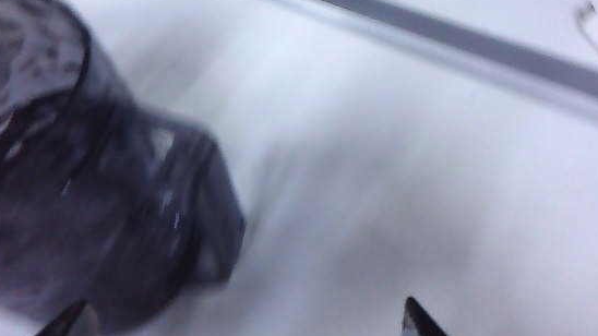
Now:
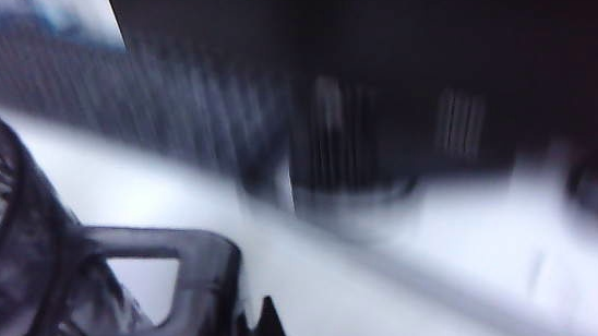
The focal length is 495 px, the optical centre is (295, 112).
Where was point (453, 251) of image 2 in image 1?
[476, 21]
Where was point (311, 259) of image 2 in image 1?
[304, 36]
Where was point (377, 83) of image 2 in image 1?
out of view
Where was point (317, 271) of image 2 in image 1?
[309, 48]
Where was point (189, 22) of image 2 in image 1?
out of view
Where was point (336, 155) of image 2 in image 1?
out of view
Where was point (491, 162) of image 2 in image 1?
out of view
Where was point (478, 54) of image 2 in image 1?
out of view
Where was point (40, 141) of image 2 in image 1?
out of view
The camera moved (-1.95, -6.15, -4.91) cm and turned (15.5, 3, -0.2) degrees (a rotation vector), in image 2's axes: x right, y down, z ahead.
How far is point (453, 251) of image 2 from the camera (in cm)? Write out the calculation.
Same point in image 1: (476, 21)
Lens distortion: small
With the camera's turn undone = (476, 21) rotated by (-15.5, -3, 0.2) degrees = (445, 157)
Parallax in y = 157 - 251 = -94 px
Pixels from centre = 157 - 112 = 45 px
Depth = (focal length × move down - pixels from centre × move ahead) / parallax = (495 × (-6.15) - 45 × (-4.91)) / (-94) = (-3044.25 - (-220.95)) / (-94) = -2823.3 / (-94) = 30.0 cm
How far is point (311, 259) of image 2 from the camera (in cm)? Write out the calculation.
Same point in image 1: (304, 36)
Lens distortion: small
With the camera's turn undone = (304, 36) rotated by (-15.5, -3, 0.2) degrees = (278, 171)
Parallax in y = 171 - 259 = -88 px
Pixels from centre = 171 - 112 = 59 px
Depth = (focal length × move down - pixels from centre × move ahead) / parallax = (495 × (-6.15) - 59 × (-4.91)) / (-88) = (-3044.25 - (-289.69)) / (-88) = -2754.56 / (-88) = 31.3 cm
